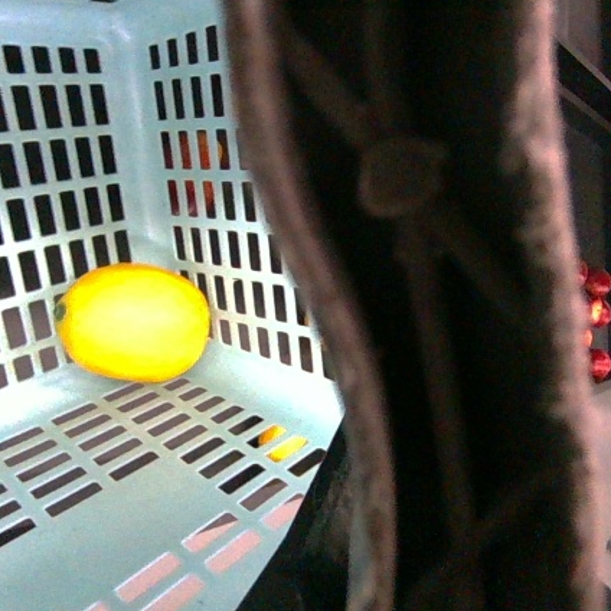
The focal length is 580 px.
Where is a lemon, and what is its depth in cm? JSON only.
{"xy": [134, 323], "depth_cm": 30.4}
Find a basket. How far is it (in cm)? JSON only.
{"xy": [2, 20], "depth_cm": 27.4}
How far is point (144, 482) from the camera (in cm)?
26.5
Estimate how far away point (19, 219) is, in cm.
29.4
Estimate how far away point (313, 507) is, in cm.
8.4
